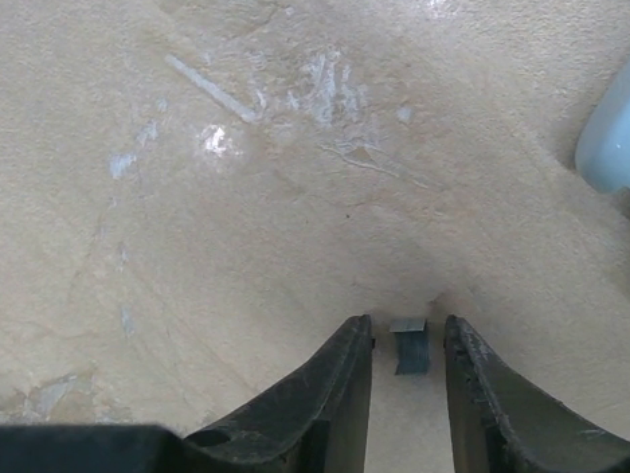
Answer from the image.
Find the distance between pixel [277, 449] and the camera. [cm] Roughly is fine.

7 cm

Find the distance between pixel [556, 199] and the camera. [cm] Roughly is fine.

13 cm

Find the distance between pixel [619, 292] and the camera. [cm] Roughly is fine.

13 cm

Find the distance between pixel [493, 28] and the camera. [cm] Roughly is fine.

13 cm

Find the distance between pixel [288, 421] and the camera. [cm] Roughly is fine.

8 cm

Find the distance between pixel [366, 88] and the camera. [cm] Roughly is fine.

14 cm

